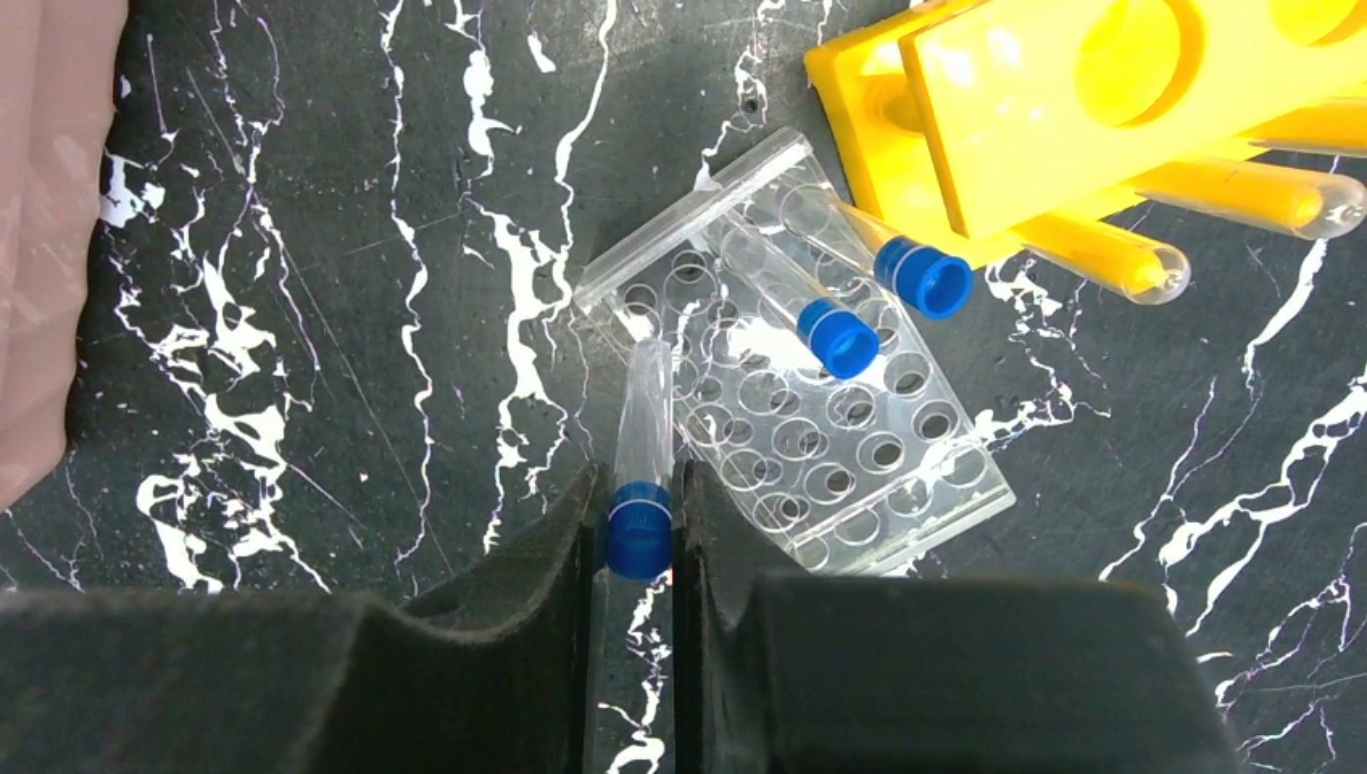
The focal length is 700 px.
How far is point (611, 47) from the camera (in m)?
0.20
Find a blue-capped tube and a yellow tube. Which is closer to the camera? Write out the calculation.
Blue-capped tube: pixel (639, 508), depth ~ 12.0 cm
Yellow tube: pixel (1132, 265), depth ~ 14.2 cm
Depths: 12.0 < 14.2
Closer: blue-capped tube
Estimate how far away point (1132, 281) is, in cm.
14.2
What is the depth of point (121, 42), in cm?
19.7
